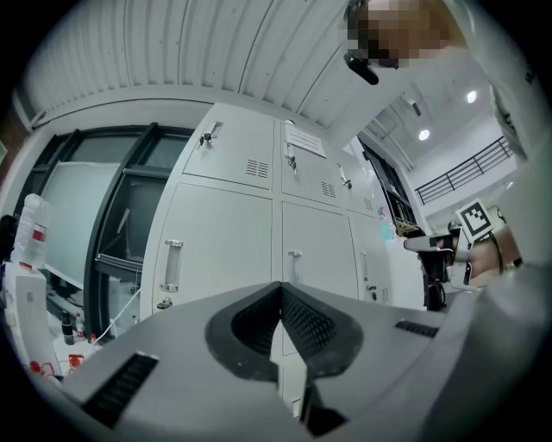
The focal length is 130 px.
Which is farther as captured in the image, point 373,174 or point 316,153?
point 373,174

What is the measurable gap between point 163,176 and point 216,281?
3.878ft

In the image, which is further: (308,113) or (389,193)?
(389,193)

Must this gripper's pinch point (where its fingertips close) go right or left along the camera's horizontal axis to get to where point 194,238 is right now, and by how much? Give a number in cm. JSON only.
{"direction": "left", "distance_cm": 19.5}

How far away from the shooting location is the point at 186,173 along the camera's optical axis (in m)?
0.301

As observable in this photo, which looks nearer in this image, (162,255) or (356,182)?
(162,255)

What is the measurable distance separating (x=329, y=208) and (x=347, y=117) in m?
1.548

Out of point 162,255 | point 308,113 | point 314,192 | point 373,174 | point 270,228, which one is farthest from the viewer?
point 308,113

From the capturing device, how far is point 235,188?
1.128ft

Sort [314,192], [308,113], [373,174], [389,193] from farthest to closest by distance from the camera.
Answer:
[389,193] → [308,113] → [373,174] → [314,192]

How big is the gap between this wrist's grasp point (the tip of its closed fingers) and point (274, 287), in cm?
1.6

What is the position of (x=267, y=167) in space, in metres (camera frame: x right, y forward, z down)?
(-0.034, 0.417, -0.178)

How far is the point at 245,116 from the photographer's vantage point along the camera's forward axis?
47.5cm

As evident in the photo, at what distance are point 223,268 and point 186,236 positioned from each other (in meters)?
0.110

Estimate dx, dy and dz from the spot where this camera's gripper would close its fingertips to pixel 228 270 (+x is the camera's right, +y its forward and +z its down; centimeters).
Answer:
(-11.7, 16.0, 5.9)

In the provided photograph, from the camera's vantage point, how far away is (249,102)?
1.127 m

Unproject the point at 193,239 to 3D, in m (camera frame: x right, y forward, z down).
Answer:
(-0.188, 0.260, 0.043)

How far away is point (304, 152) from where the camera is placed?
21.02 inches

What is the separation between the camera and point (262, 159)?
0.420m

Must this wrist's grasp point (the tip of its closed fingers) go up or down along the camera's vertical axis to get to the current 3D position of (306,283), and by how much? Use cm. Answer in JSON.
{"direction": "down", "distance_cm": 11.9}

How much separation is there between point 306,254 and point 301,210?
0.453 ft

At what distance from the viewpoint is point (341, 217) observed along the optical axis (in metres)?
0.481

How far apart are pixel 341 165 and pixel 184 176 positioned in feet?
2.303

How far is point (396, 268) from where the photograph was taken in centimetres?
46.8

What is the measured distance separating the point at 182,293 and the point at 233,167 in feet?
1.150

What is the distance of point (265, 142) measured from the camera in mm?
456

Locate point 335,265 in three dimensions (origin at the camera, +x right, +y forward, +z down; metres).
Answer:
(0.187, 0.389, 0.146)
